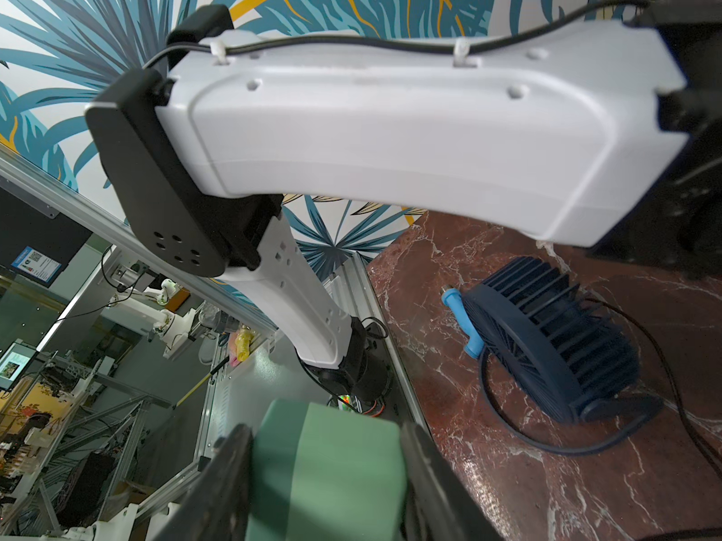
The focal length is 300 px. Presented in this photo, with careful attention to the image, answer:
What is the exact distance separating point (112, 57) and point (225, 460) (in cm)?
60.6

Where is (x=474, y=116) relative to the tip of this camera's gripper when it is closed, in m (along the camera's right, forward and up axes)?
(0.048, 0.010, 0.097)

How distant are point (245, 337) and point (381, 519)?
82.9 centimetres

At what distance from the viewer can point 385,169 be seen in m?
0.130

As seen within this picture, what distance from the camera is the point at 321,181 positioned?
0.142 m

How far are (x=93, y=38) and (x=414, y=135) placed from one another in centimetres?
58.0

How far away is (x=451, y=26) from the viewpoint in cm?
52.2

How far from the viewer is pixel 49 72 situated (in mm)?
411

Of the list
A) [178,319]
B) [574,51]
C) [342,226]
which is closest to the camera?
[574,51]

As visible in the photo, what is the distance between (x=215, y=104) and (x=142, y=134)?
3.4cm

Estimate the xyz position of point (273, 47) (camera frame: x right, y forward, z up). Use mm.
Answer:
(-39, 128, 91)

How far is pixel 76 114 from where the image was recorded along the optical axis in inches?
17.63

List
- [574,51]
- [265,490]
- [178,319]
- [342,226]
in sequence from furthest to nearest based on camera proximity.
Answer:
[178,319], [342,226], [574,51], [265,490]

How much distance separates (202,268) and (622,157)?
21.5 cm

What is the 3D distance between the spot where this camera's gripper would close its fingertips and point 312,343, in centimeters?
24.5

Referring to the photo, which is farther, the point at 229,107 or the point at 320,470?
the point at 229,107

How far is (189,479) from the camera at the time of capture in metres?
0.632

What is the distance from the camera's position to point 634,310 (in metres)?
0.338

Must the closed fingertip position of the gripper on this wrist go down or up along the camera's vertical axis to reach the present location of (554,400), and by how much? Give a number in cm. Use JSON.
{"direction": "down", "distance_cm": 4.6}

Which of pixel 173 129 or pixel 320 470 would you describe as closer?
pixel 320 470

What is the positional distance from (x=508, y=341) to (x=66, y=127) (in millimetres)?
706

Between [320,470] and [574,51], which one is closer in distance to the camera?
[320,470]

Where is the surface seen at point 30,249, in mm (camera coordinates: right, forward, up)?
(-708, 570, 40)

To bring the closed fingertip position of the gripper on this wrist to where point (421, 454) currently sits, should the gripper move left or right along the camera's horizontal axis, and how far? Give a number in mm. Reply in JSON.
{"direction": "right", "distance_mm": 26}

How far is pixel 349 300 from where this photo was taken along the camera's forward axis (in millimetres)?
641

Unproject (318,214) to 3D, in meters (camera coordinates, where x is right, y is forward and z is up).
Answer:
(-0.095, 0.646, 0.113)

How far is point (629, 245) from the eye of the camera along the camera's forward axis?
0.414 feet
